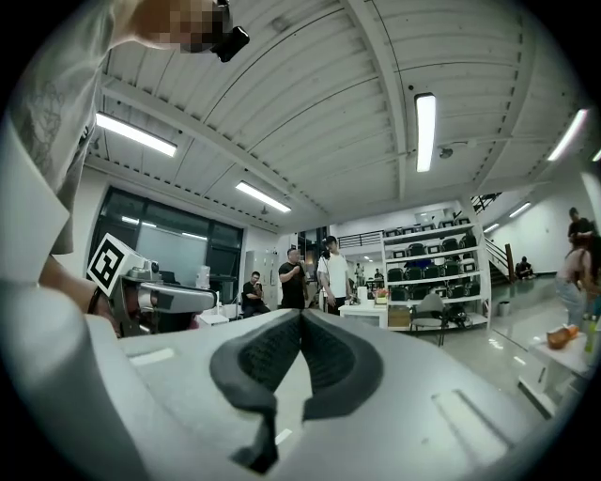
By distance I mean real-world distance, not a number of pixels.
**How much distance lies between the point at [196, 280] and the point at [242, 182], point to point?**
The distance is about 220 cm.

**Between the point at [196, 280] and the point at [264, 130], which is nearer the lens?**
The point at [264, 130] is nearer the lens.

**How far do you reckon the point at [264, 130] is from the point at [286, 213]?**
Approximately 262 cm.

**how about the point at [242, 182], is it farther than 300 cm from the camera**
no

